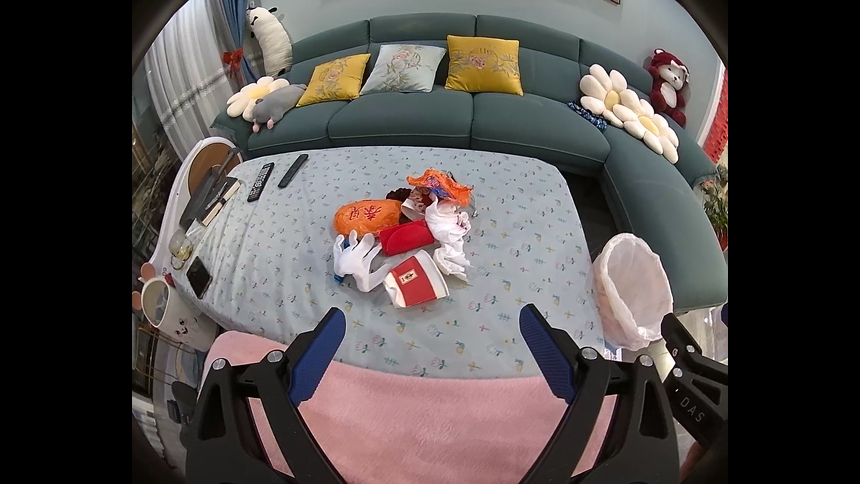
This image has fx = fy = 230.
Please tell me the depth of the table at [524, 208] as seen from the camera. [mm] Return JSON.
{"estimate_mm": 481}
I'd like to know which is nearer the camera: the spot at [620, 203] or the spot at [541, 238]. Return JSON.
{"estimate": "spot at [541, 238]"}
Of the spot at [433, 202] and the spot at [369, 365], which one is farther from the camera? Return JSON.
{"estimate": "spot at [433, 202]"}
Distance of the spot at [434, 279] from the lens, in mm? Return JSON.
{"estimate_mm": 354}
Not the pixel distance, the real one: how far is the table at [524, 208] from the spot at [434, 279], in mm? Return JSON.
{"estimate_mm": 274}
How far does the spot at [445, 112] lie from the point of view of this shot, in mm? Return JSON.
{"estimate_mm": 919}
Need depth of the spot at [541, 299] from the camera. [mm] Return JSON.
{"estimate_mm": 357}
